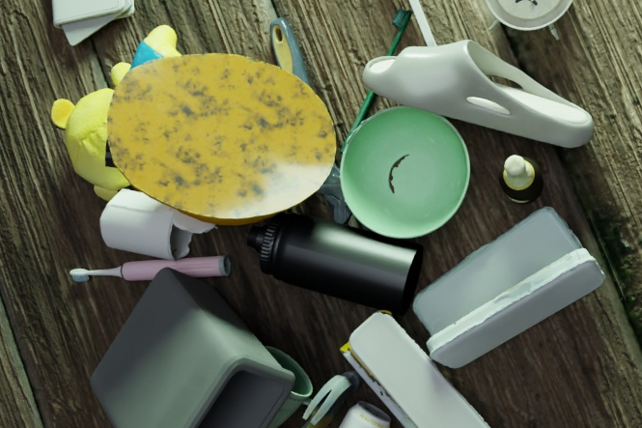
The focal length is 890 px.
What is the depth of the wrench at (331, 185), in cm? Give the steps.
Edge pixels: (276, 18), (343, 225)
Real size across the view ≈ 26.7 cm
Apparent size = √((343 − 276)² + (225 − 18)²) = 218 px
Depth = focal length × real size ÷ apparent size = 890 × 26.7 ÷ 218 = 109.0 cm
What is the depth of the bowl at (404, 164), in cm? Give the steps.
Edge pixels: (404, 106), (404, 239)
Real size across the view ≈ 15.4 cm
Apparent size = 239 − 106 = 133 px
Depth = focal length × real size ÷ apparent size = 890 × 15.4 ÷ 133 = 103.1 cm
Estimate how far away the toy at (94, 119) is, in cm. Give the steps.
Edge pixels: (52, 122), (176, 31)
Real size across the view ≈ 19.5 cm
Apparent size = √((176 − 52)² + (122 − 31)²) = 154 px
Depth = focal length × real size ÷ apparent size = 890 × 19.5 ÷ 154 = 112.7 cm
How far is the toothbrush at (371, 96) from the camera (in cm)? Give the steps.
Edge pixels: (404, 9), (343, 152)
Real size across the view ≈ 18.9 cm
Apparent size = √((404 − 343)² + (152 − 9)²) = 155 px
Depth = focal length × real size ÷ apparent size = 890 × 18.9 ÷ 155 = 108.5 cm
